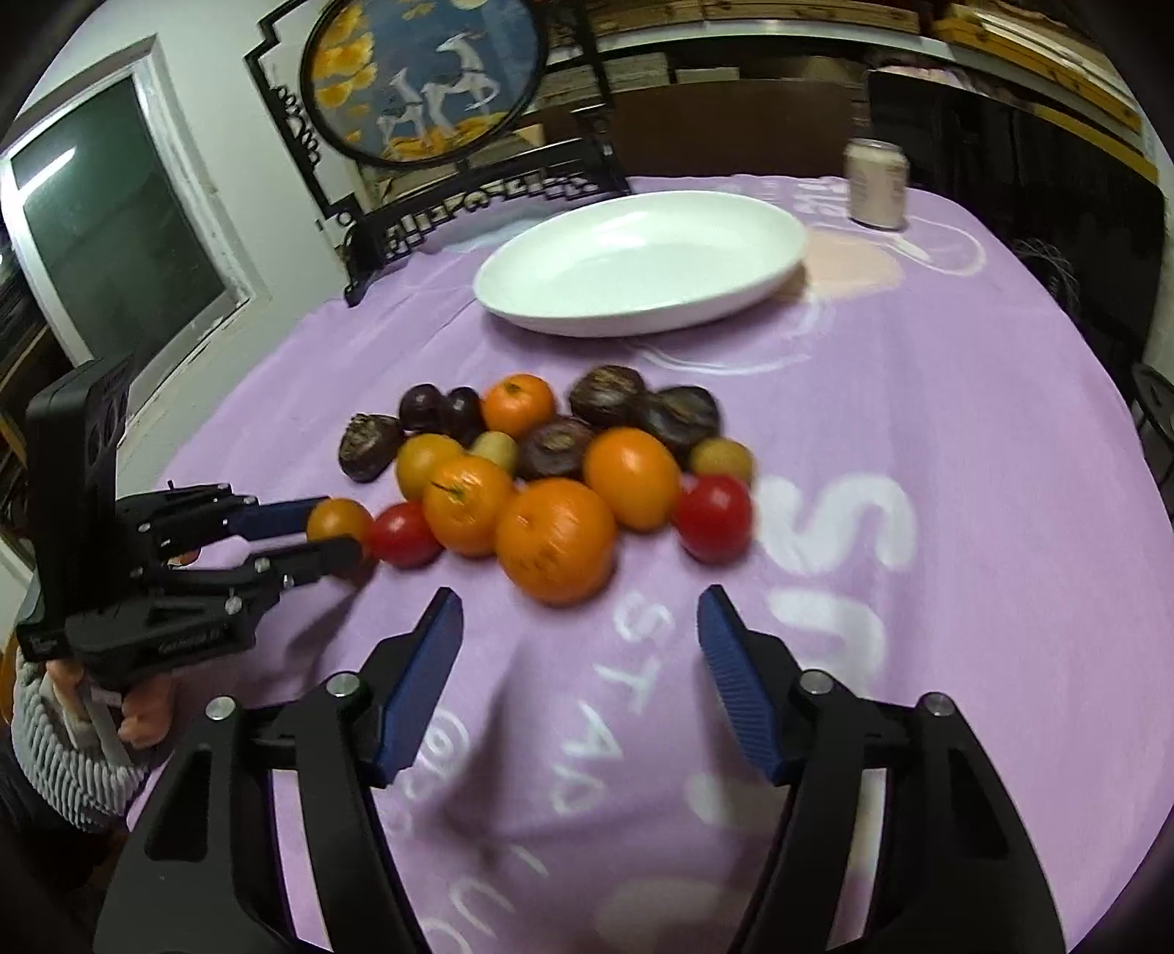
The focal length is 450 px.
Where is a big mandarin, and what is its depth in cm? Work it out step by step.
Location: (556, 540)
Endpoints: (503, 508), (611, 575)
Apparent span = √((611 - 503)² + (575 - 508)²) = 127 px
True span ≈ 4.5 cm
Depth = focal length · true span / apparent span = 450 · 4.5 / 127 = 15.9 cm
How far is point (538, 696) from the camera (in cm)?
14.5
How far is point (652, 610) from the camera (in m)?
0.16
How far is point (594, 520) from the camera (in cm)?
15.2
